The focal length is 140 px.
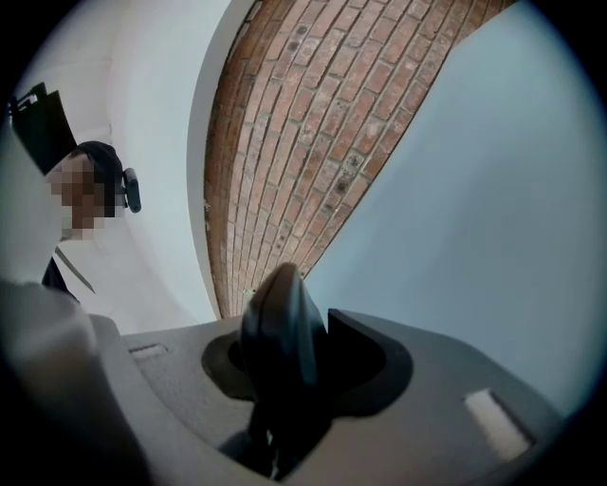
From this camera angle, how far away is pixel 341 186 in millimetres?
467

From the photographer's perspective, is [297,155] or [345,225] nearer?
[297,155]

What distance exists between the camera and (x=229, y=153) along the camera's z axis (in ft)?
1.639

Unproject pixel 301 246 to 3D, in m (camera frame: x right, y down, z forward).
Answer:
(-0.021, 0.031, 0.667)

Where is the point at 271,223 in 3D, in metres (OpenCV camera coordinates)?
(-0.154, -0.073, 0.641)

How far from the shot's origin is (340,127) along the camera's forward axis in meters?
0.366

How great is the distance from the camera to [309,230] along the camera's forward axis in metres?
0.603

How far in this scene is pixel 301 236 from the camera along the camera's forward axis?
2.085ft

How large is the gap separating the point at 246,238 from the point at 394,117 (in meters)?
0.810

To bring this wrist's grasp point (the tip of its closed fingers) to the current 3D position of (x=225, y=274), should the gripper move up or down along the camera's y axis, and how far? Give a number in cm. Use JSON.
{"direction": "down", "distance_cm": 23.5}

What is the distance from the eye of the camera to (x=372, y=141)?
36.2cm

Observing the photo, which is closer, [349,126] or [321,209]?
[349,126]

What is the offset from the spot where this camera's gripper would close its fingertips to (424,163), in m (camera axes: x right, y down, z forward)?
(0.241, -0.203, 0.111)

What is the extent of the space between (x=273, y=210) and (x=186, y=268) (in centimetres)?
95.9

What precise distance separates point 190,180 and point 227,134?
0.805 ft

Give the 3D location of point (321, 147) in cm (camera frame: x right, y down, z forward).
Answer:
(5.2, -29.4, 41.4)

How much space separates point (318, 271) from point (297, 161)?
1.571 feet

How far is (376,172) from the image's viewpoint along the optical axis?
408mm

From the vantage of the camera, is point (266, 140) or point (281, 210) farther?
point (281, 210)

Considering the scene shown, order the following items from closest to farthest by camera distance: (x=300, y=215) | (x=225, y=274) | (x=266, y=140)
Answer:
(x=266, y=140)
(x=300, y=215)
(x=225, y=274)

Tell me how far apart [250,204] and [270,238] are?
0.617ft

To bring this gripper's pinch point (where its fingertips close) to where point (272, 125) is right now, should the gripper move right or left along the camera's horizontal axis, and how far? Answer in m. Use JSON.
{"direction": "left", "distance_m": 0.105}

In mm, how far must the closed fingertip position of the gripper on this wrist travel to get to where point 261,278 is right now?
898

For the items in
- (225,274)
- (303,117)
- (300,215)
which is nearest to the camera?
(303,117)

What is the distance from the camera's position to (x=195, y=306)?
1654 mm

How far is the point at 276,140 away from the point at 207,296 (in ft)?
4.689

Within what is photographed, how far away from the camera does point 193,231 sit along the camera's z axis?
2.163 ft
